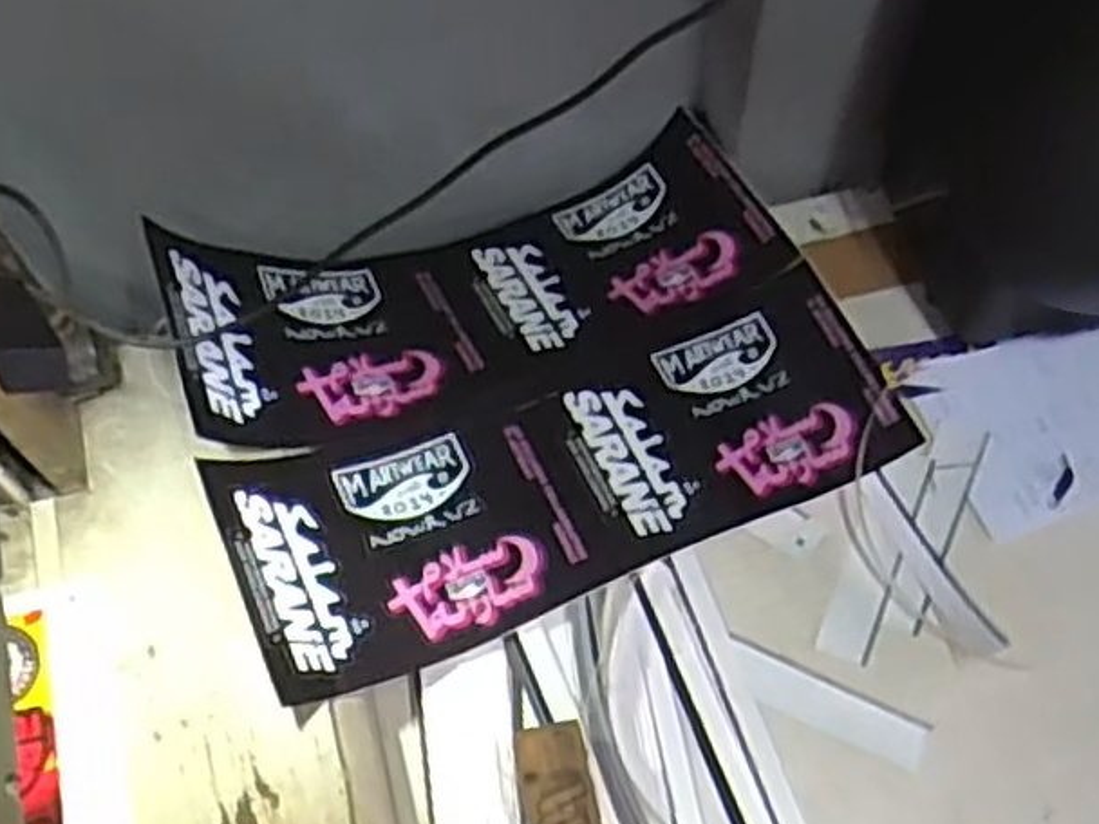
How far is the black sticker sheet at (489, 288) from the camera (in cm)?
74.0
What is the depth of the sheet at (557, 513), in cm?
68.5
